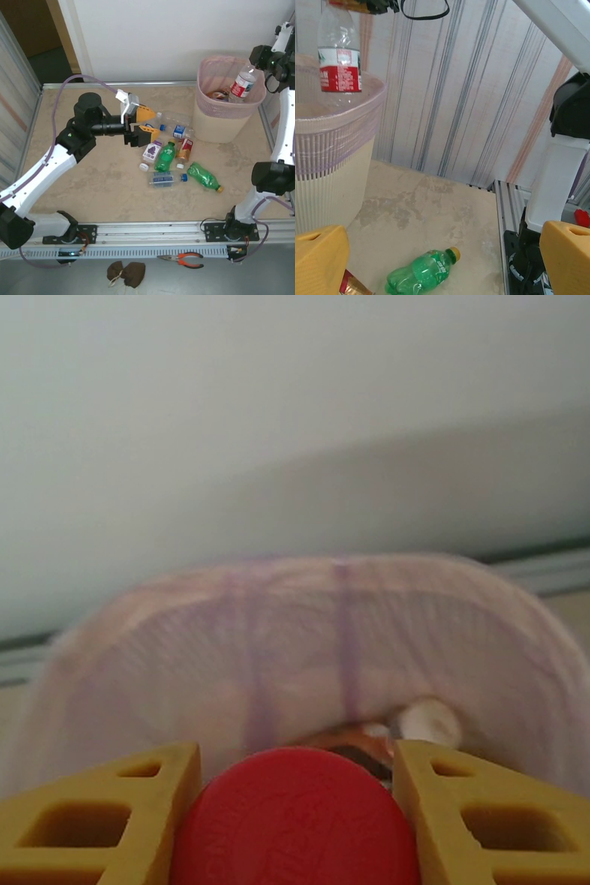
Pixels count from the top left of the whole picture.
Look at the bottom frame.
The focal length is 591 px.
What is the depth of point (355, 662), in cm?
33.2
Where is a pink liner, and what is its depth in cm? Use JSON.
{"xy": [328, 583], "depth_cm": 27.6}
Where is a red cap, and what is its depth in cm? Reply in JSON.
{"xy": [296, 841], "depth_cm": 6.8}
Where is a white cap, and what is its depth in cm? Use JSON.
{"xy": [424, 721], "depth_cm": 34.2}
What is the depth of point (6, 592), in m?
0.713
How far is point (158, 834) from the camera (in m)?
0.063
